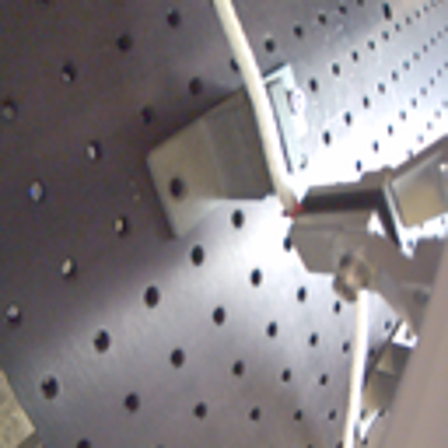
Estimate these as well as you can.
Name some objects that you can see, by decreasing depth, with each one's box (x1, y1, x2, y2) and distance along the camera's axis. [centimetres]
metal bracket: [360, 322, 416, 441], 24.8 cm
metal bracket: [147, 66, 308, 234], 16.1 cm

